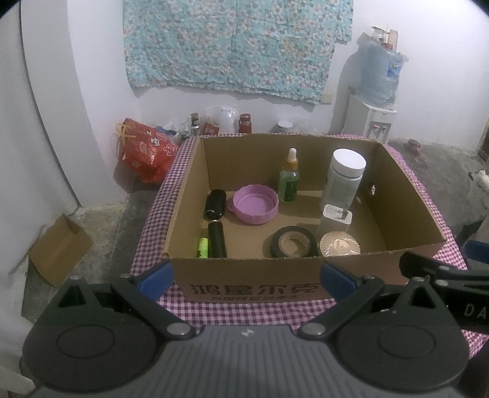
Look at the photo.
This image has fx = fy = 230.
<question>Out of the green dropper bottle at (289, 181) and the white plug adapter, which one is the farther away?</question>
<answer>the green dropper bottle</answer>
<question>Could you tell me the width of the purple lid?</question>
<answer>8.4cm</answer>
<question>What is the true 3D distance from the purple lid at (255, 204) to the purple checked cloth at (244, 306)?</question>
<answer>19.6cm</answer>
<question>how far between the open cardboard box at (244, 275) and the green marker at (202, 247)</question>
<answer>14.0cm</answer>
<question>The green dropper bottle at (289, 181) width?</question>
<answer>3.6cm</answer>
